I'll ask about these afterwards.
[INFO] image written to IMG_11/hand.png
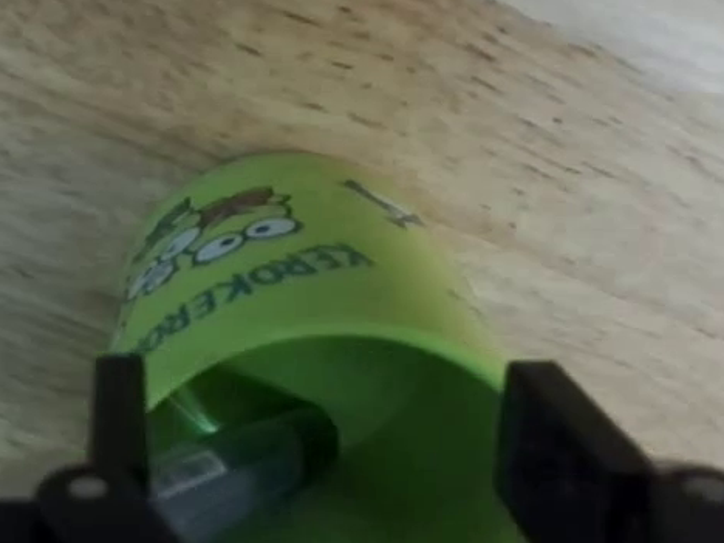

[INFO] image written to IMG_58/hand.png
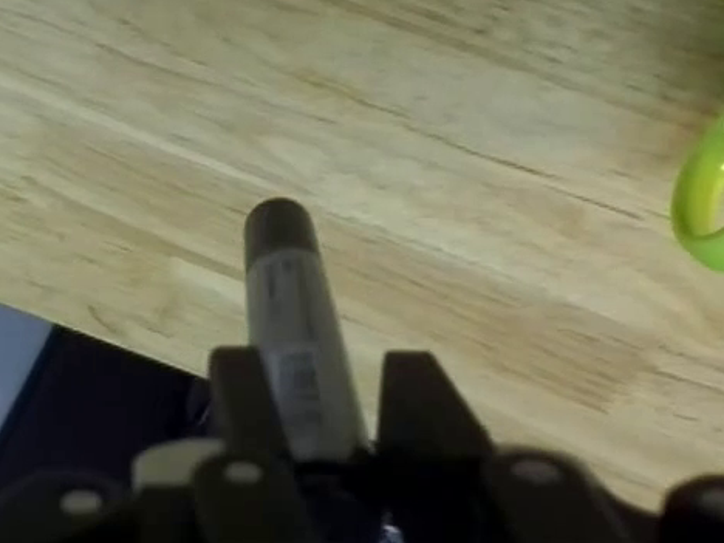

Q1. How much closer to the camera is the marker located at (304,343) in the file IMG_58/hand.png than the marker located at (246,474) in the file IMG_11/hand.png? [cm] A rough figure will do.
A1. 9

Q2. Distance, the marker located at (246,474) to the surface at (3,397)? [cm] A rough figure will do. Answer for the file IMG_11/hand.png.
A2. 7

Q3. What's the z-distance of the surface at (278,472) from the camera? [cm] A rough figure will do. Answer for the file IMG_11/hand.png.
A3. 27

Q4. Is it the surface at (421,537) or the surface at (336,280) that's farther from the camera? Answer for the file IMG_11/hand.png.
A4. surface at (421,537)

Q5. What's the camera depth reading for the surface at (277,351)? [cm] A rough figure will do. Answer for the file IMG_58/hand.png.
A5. 17

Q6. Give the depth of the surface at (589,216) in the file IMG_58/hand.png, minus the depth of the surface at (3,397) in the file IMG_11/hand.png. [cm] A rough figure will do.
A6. 19

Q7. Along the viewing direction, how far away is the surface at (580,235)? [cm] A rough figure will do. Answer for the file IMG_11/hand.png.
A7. 29

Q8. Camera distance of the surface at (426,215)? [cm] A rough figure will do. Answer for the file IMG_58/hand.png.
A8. 49

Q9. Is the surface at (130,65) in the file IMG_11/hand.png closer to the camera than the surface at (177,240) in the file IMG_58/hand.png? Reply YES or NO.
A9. YES

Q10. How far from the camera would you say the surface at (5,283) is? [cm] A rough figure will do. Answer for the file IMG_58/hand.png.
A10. 55

